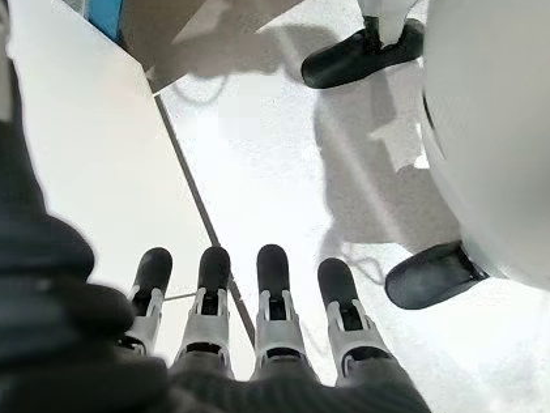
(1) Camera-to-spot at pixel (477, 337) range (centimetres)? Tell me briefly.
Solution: Around 53.5 cm.
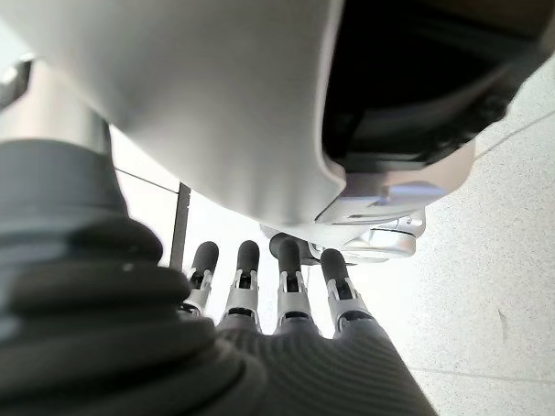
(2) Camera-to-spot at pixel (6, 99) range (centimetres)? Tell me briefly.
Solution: Around 6.2 cm.
